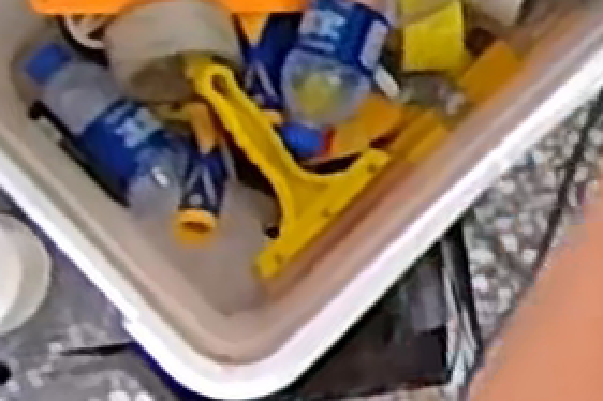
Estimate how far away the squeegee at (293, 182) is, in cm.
108.8
